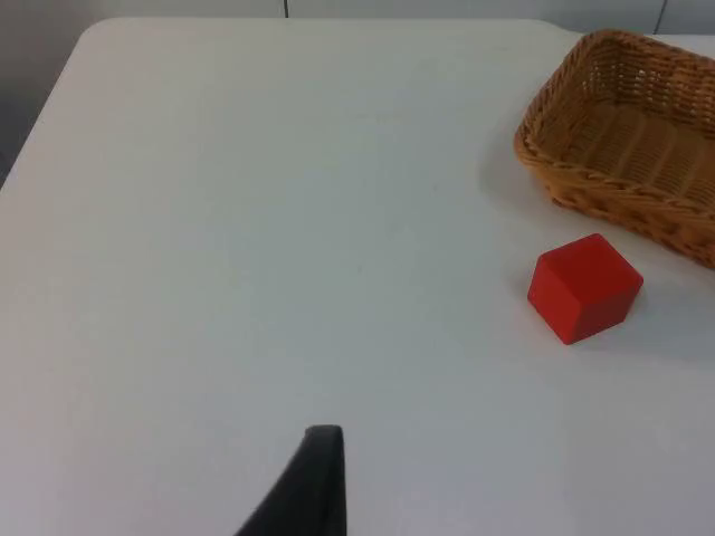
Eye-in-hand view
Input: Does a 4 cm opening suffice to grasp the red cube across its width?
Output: no
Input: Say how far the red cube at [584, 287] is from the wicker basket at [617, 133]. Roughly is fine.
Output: approximately 22 cm
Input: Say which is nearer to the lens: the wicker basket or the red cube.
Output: the red cube
